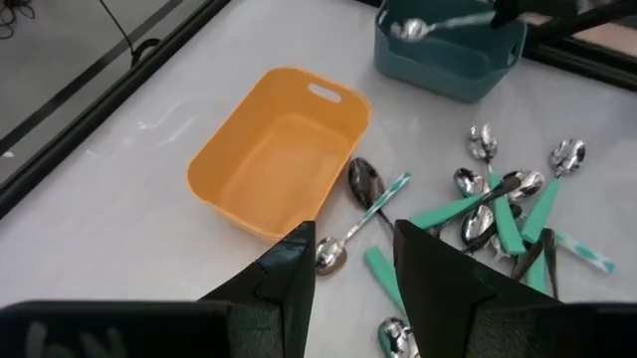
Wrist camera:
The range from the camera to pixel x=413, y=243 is 9 centimetres.
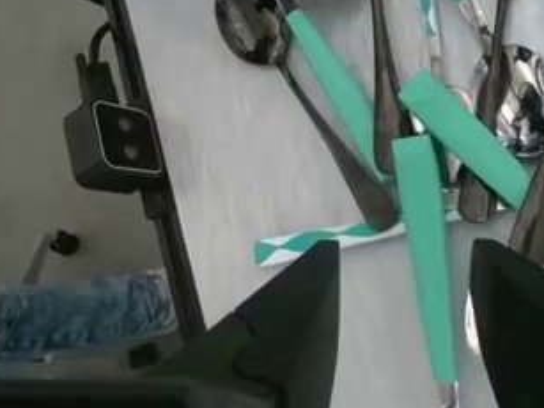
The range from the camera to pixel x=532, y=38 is 26 centimetres.
